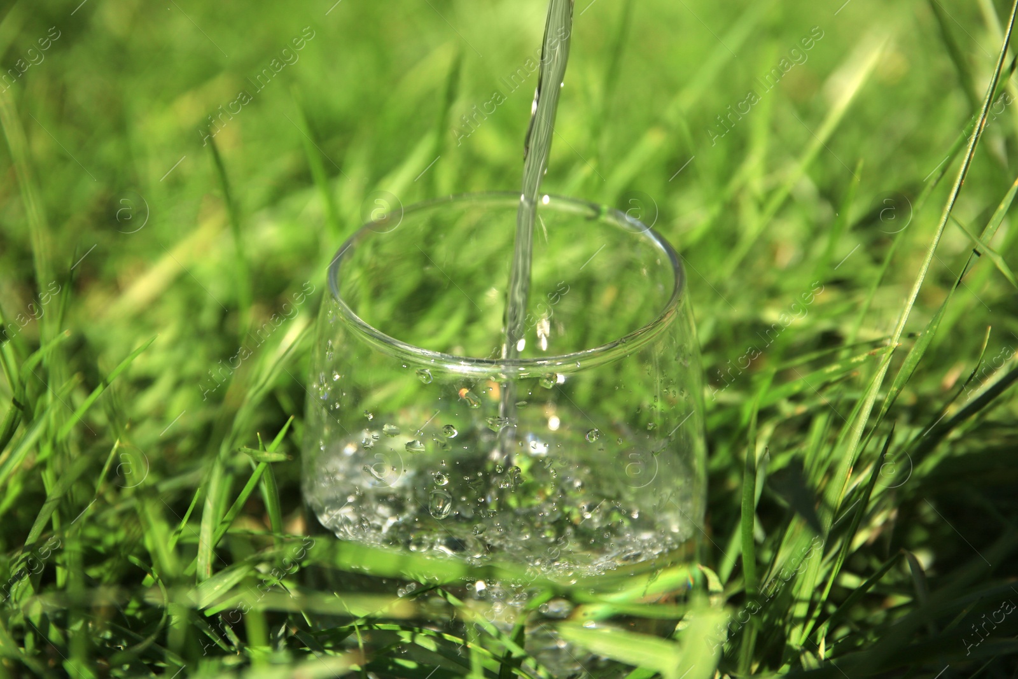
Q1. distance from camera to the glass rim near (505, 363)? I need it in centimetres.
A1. 25.6

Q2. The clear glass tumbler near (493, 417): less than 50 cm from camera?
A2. yes

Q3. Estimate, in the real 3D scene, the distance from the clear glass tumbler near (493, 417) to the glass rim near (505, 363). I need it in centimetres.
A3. 3.7

